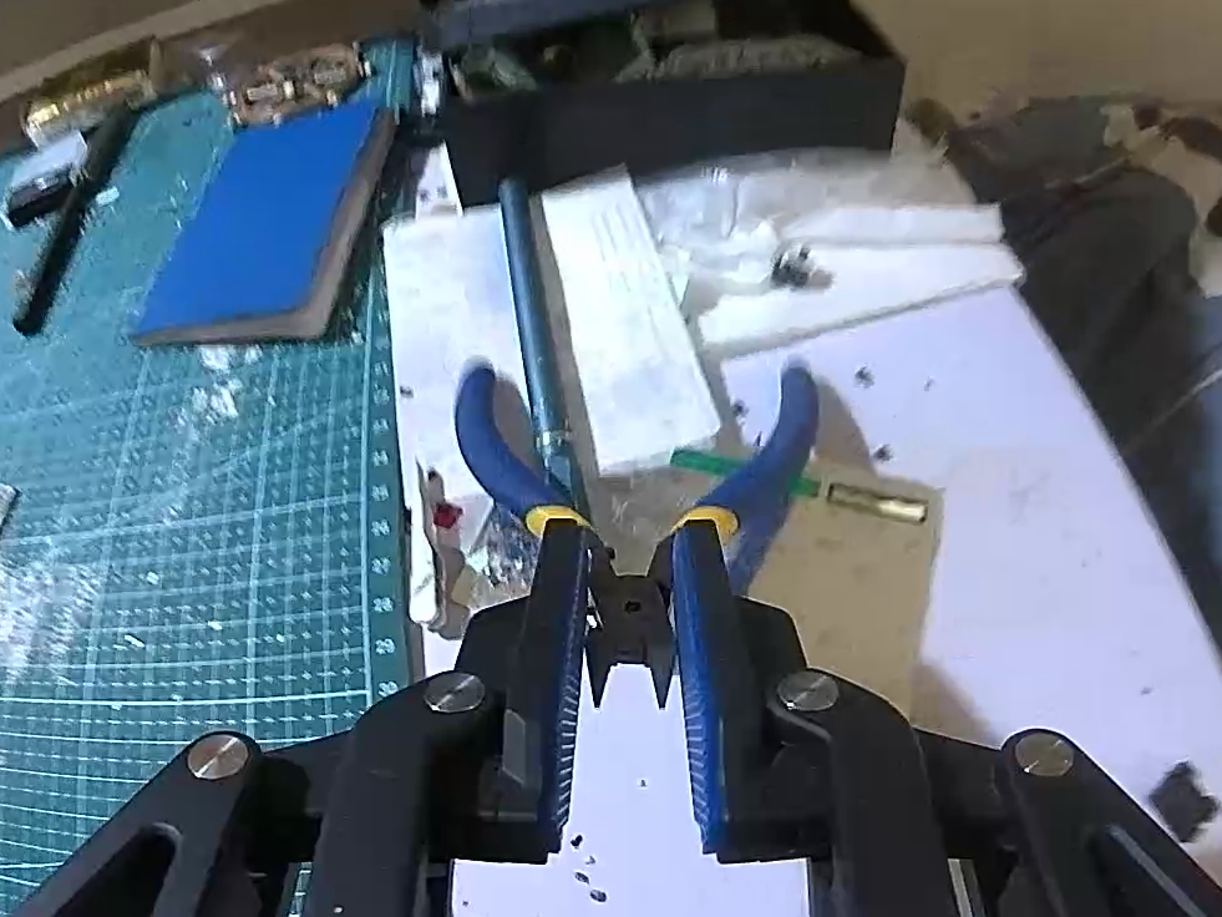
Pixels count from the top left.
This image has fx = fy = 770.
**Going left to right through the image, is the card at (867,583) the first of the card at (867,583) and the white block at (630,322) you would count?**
no

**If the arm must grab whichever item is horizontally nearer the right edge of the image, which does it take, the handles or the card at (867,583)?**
the card

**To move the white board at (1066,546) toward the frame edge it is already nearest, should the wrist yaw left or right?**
left

